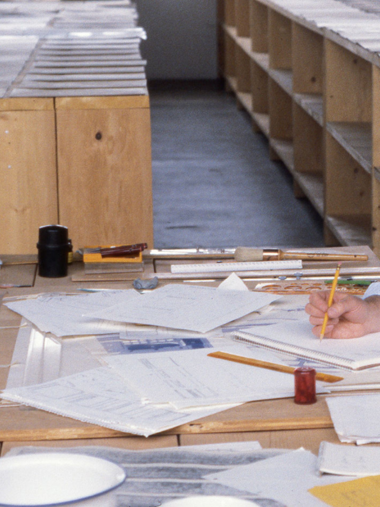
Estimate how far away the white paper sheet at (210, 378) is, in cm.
427.8
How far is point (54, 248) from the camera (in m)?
4.950
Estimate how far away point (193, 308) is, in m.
4.677
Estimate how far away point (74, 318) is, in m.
4.650
